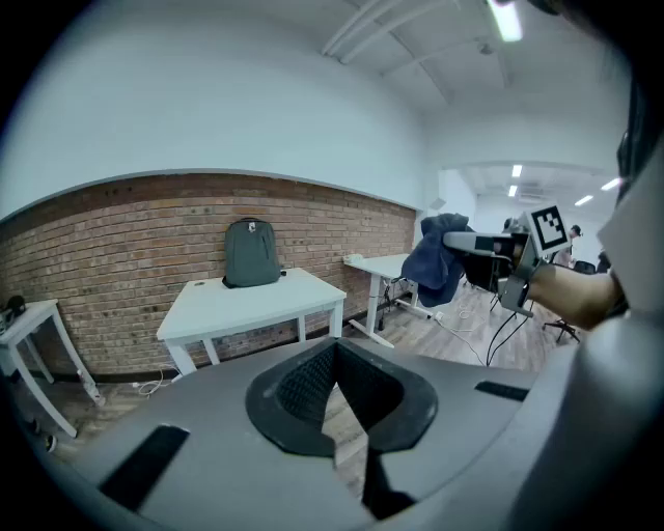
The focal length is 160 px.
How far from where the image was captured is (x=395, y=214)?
6.153 feet

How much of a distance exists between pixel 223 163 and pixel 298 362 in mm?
1061

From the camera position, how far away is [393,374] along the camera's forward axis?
6.1 centimetres

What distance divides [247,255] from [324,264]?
0.712m

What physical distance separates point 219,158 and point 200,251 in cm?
57.5

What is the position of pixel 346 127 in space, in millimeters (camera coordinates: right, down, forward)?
(94, -1161, 1079)

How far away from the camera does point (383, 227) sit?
177.0 centimetres

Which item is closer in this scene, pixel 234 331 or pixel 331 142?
pixel 234 331

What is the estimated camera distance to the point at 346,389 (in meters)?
0.092

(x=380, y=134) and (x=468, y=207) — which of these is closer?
(x=380, y=134)

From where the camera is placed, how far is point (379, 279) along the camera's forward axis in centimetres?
131.9

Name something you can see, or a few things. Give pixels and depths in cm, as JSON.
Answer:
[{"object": "cloth", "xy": [437, 258], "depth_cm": 23.2}, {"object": "backpack", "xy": [251, 253], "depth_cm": 79.4}]

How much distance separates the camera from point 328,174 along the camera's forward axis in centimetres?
108.5

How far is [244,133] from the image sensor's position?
698mm

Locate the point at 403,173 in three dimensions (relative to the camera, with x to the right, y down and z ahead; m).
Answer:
(0.810, -1.068, 1.626)

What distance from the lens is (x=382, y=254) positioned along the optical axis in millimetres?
1845

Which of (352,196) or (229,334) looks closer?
(229,334)

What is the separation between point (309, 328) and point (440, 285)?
4.612 feet
